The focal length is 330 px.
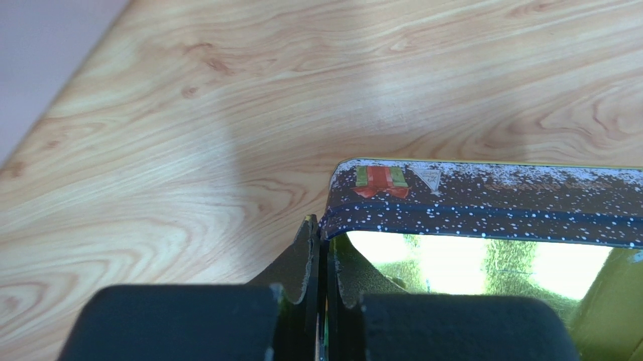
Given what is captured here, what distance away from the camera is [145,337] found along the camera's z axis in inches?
1.19

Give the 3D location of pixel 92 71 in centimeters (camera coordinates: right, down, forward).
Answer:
(-11.6, -5.6, 16.0)

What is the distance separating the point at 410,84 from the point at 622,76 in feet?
0.469

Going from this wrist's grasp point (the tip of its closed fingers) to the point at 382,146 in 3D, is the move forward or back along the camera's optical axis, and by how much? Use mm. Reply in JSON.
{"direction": "forward", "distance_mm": 44}

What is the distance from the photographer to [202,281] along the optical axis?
19.6 centimetres

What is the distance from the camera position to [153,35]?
0.526 feet

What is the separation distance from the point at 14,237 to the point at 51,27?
0.112 m

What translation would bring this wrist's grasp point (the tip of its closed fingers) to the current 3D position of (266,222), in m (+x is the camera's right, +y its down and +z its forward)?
(-0.035, 0.004, 0.044)

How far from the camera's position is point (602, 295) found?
176 mm

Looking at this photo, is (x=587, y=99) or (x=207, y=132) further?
(x=587, y=99)

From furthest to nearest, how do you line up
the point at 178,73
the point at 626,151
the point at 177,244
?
the point at 626,151, the point at 177,244, the point at 178,73

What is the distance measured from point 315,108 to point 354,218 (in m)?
0.097

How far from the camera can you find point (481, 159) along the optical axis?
0.206 metres

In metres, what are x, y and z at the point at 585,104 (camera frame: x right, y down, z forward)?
(0.167, -0.051, 0.207)

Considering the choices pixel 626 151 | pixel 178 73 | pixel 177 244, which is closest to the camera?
pixel 178 73

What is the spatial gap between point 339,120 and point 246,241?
0.090 metres

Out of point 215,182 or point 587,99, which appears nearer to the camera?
point 215,182

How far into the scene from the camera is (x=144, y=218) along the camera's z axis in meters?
0.182

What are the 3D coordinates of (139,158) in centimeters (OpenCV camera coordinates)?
(-10.0, -1.3, 17.4)

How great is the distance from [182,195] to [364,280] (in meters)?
0.138

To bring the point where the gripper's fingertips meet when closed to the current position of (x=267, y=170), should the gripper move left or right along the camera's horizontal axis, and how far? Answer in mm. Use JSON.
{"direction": "left", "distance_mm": 33}

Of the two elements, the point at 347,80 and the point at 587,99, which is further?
the point at 587,99

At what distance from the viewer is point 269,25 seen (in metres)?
0.167

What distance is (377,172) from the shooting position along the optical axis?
4.98 inches

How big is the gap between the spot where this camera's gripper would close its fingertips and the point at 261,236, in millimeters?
61

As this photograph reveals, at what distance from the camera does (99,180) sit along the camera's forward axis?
17.3 cm

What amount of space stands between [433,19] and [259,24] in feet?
0.312
